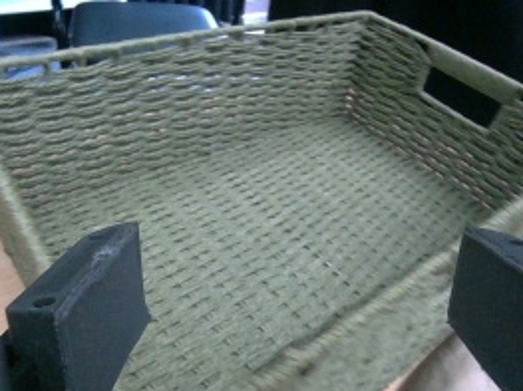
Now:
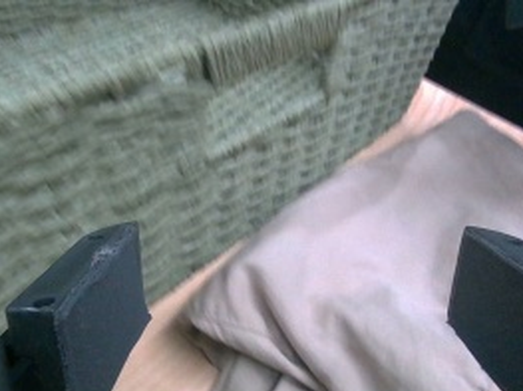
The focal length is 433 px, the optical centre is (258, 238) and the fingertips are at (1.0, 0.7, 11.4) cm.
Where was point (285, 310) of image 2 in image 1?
out of view
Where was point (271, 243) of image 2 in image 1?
[463, 386]
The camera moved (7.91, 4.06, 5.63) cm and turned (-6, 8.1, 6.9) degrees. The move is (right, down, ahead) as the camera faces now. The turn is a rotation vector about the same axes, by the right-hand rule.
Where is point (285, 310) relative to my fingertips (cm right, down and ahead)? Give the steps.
In image 1: out of view, so can't triangulate
Estimated depth ≈ 18.0 cm
Right of the camera = (x - centre x) * depth / focal length = (285 - 258) * 18.0 / 433 = 1.1 cm
Down from the camera = (y - centre y) * depth / focal length = (310 - 238) * 18.0 / 433 = 3.0 cm
Offset = (right, down, depth) - fingertips = (1.1, 3.0, 18.0) - (1.0, 0.7, 11.4) = (0.1, 2.3, 6.6) cm
Between the fingers? no
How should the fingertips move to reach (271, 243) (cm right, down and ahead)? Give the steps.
In image 1: (463, 386)
Lens distortion: small
Corrected for the turn = (463, 386) rotated by (6, -8.1, -6.9) degrees = (400, 311)
Shift in x = 400 - 271 = 129 px
Pixels from centre = 400 - 258 = 142 px
Depth = (focal length * move right - pixels from centre * move ahead) / shift = (433 * 7.91 - 142 * 5.63) / 129 = (3425.03 - 799.46) / 129 = 2625.57 / 129 = 20.4 cm
Right of the camera = (x - centre x) * depth / focal length = (271 - 258) * 20.4 / 433 = 0.6 cm
Down from the camera = (y - centre y) * depth / focal length = (243 - 238) * 20.4 / 433 = 0.2 cm
Offset = (right, down, depth) - fingertips = (0.6, 0.2, 20.4) - (1.0, 0.7, 11.4) = (-0.4, -0.5, 9.0) cm
Between the fingers? no
